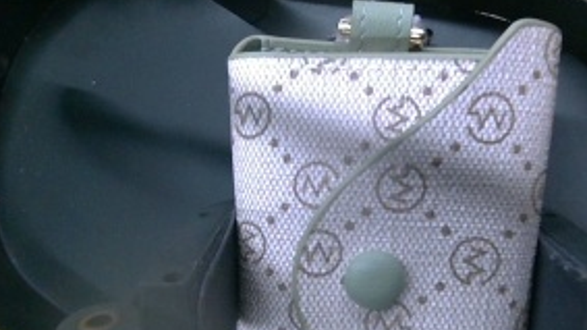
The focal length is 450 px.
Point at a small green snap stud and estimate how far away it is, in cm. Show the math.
Location: (372, 281)
Endpoints: (361, 306), (387, 254)
Size in the image = √((387 − 361)² + (306 − 254)²) = 58 px
Actual size ≈ 1.0 cm
Distance = focal length × actual size / size in the image = 450 × 1.0 / 58 = 7.8 cm
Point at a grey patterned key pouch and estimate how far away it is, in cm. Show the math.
Location: (390, 138)
Endpoints: (239, 228), (538, 228)
Size in the image = 538 − 239 = 299 px
Actual size ≈ 5.3 cm
Distance = focal length × actual size / size in the image = 450 × 5.3 / 299 = 8.0 cm
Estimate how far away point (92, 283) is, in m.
0.188
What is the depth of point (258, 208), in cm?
8.0
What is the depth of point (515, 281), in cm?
7.8
